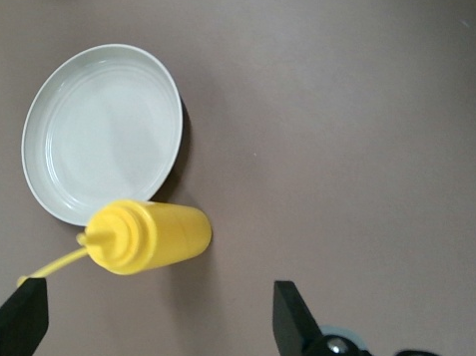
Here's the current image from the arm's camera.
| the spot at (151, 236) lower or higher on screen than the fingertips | higher |
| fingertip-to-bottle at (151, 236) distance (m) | 0.08 |
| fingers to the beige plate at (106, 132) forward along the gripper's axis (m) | 0.27 |
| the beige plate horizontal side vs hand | left |
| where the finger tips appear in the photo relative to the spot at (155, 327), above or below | above |
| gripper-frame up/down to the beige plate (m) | 0.05 up |
